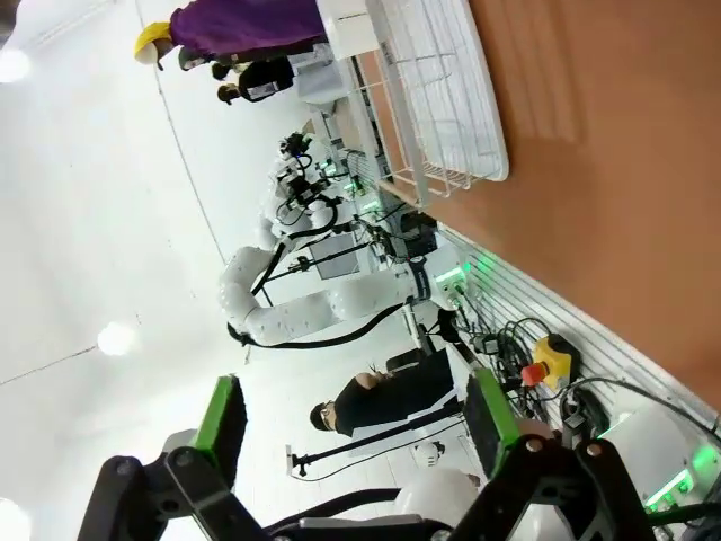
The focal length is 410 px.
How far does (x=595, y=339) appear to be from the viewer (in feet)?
1.99

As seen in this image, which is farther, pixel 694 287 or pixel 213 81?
pixel 213 81

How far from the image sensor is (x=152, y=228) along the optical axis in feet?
15.04

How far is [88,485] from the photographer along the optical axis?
9.743 ft

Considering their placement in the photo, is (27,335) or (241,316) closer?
(241,316)

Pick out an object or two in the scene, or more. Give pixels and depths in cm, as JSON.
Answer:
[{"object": "table", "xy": [608, 169], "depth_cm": 34.6}, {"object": "stop box", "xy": [546, 358], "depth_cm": 69.4}]

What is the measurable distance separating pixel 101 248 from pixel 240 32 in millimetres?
3967

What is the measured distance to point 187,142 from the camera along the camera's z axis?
444.0cm

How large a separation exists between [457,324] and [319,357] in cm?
322.0

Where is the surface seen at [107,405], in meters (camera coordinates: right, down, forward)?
(-3.057, 1.544, 4.097)

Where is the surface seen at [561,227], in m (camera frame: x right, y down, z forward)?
(0.252, -0.063, 0.470)

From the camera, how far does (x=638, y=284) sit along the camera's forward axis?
1.154 ft

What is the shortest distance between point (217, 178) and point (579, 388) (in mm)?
4749

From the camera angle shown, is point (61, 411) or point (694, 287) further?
point (61, 411)

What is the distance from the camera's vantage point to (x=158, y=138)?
432.1cm

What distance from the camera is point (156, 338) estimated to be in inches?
193.72

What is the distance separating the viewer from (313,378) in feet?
13.52

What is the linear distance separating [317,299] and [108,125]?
14.988 ft
